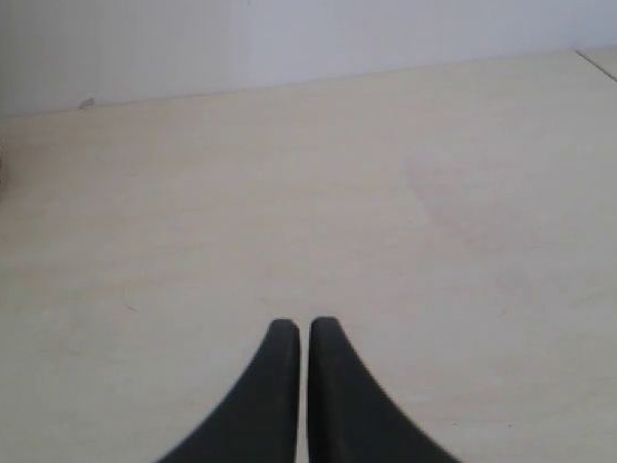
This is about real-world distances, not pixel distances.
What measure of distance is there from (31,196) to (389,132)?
0.360 metres

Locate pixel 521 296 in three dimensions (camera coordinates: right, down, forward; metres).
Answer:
(0.141, 0.043, 0.369)

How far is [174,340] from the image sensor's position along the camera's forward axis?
36.4 centimetres

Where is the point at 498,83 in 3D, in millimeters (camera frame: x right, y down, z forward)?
(224, -176, 650)

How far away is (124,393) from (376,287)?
6.93 inches

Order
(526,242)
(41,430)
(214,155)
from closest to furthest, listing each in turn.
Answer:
(41,430), (526,242), (214,155)

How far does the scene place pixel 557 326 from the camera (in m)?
0.345

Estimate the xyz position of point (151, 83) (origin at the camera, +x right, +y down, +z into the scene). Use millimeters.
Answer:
(-194, -183, 674)

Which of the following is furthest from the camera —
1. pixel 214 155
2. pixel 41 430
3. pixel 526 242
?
pixel 214 155

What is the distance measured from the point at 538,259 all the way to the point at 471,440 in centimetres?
16.0

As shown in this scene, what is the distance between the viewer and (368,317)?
0.365m

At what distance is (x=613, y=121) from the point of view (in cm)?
55.0

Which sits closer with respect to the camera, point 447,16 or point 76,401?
point 76,401

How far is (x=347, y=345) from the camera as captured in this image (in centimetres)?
10.1

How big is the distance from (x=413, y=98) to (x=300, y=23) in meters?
0.162

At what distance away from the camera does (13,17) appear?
0.607 metres

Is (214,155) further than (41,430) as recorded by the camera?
Yes

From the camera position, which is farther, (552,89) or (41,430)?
(552,89)

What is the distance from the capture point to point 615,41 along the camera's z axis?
28.27 inches

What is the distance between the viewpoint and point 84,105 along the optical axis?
68.2 cm

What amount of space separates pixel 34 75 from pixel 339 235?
1.478 feet

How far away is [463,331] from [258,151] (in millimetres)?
301

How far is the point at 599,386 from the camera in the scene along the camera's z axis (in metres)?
0.309
